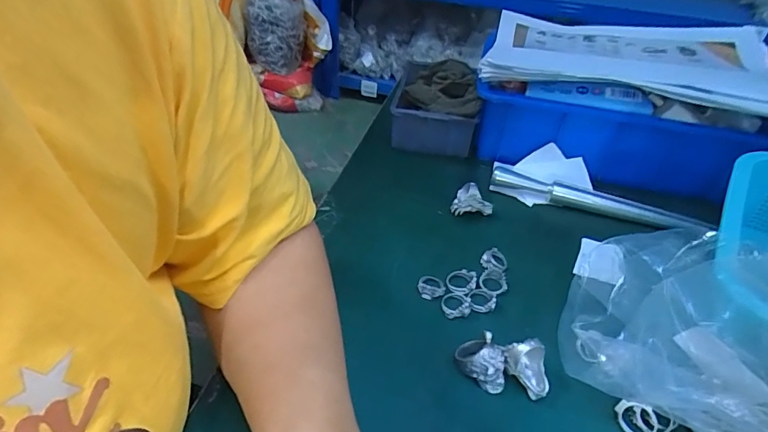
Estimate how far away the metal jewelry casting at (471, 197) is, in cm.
43.3
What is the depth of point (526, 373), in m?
0.285
